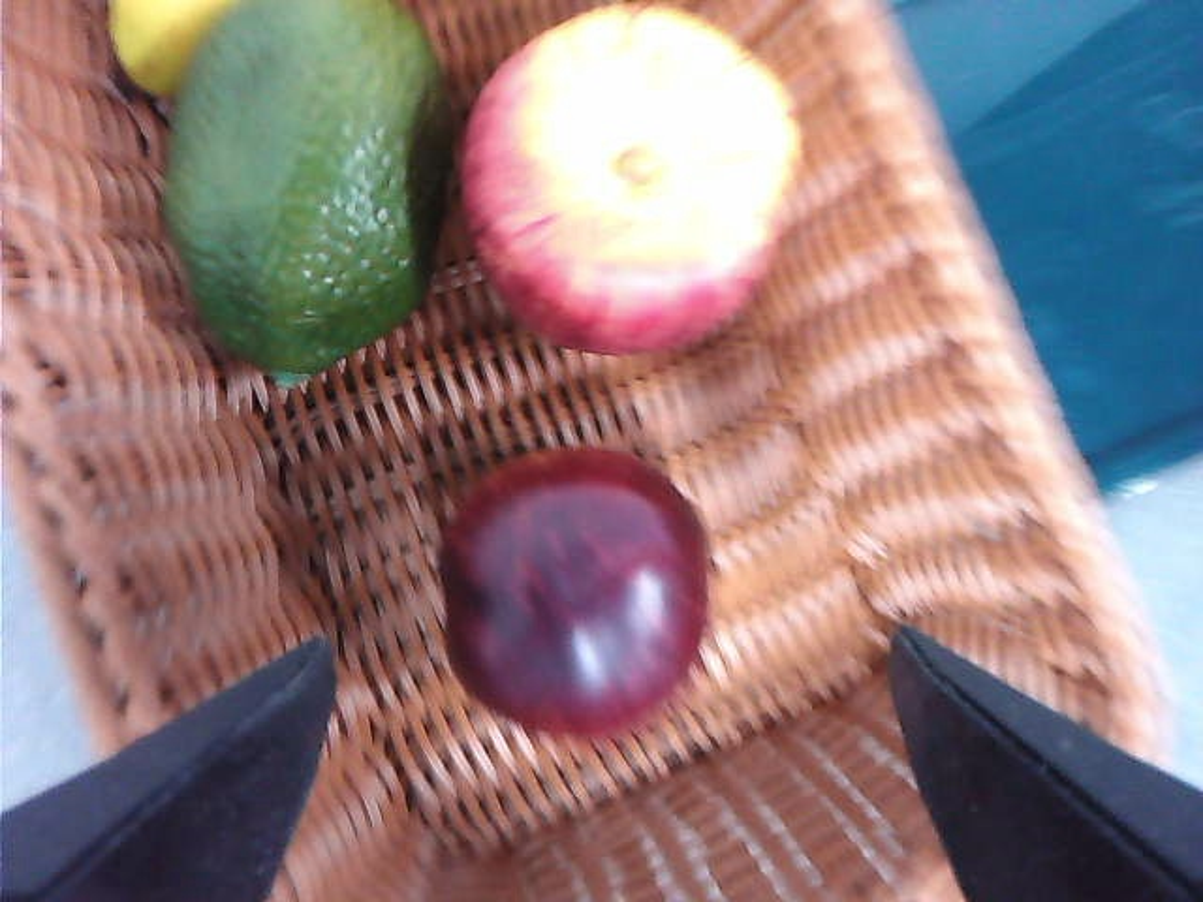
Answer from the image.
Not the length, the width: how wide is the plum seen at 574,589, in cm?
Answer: 5.3 cm
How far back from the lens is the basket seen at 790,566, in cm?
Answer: 22.7 cm
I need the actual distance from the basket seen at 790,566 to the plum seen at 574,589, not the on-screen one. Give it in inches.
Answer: 3.5 in
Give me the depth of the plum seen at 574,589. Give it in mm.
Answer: 157 mm
